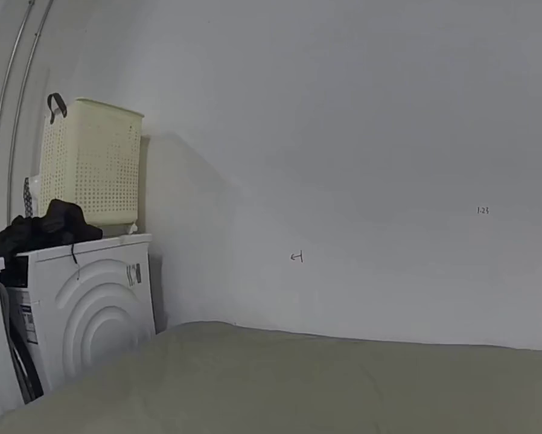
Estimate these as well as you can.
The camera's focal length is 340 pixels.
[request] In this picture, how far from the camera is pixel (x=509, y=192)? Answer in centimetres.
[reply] ~95.8 centimetres
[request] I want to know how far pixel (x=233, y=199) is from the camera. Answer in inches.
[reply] ~53.4 inches
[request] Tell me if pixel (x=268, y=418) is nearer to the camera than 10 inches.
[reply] nope
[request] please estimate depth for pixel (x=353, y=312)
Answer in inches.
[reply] ~45.3 inches
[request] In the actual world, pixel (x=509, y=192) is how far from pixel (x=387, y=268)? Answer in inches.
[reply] ~19.9 inches
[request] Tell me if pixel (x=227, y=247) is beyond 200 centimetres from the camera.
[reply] nope
